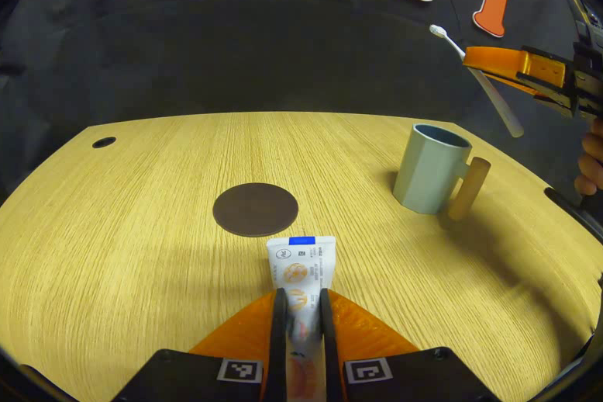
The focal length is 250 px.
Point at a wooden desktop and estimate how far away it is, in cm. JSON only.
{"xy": [115, 275], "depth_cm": 16.7}
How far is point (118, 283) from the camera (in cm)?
16.1
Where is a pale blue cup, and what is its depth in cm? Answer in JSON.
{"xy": [431, 170], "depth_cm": 26.5}
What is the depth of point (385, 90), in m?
0.613
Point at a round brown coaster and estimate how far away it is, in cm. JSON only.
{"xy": [255, 209], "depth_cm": 27.0}
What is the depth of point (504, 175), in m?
0.432
